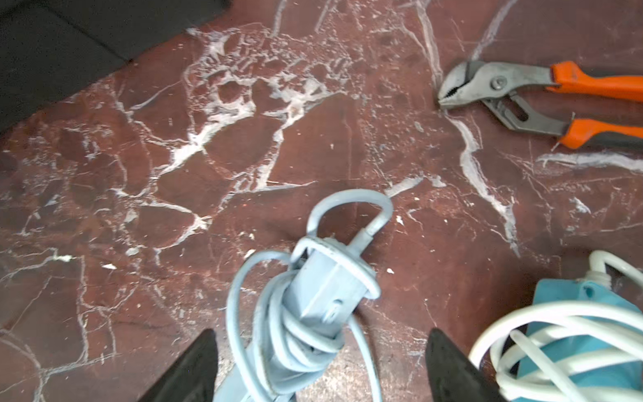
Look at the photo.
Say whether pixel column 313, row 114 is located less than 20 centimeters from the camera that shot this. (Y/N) N
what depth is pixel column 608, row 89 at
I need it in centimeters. Close to 20.5 centimeters.
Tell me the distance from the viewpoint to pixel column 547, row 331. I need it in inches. I'd say 6.9 inches.
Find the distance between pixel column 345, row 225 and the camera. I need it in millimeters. Somewhere near 243 millimeters.
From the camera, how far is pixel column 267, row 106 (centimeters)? Pixel column 267, row 106 sits about 25.6 centimeters away.
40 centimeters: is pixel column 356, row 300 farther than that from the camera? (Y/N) N
